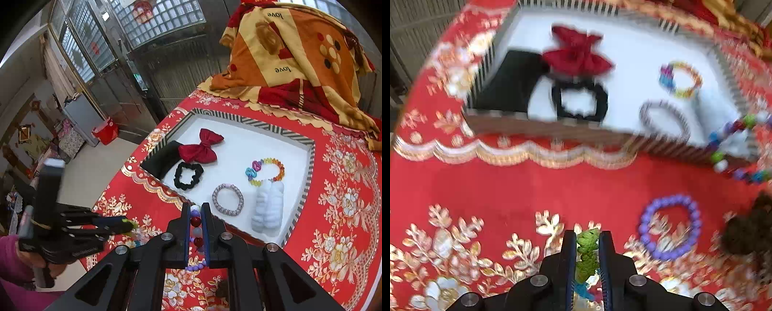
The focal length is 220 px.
Q1. Range to the tray at x=552, y=125?
A1. 19.0 cm from the camera.

Q2. Ranking the point at x=526, y=265 and the point at x=609, y=120 by distance from the camera, which comes out farther?
A2. My answer is the point at x=609, y=120.

Q3. Compared with the point at x=752, y=252, is the point at x=732, y=101 farther from the camera?
A3. yes

Q4. The point at x=454, y=254 or the point at x=693, y=189: which one is nearer the camera?
A4. The point at x=454, y=254, by the look of it.

Q5. How far is the point at x=752, y=252 from the tray at x=552, y=125?
A5. Just about 27.8 cm.

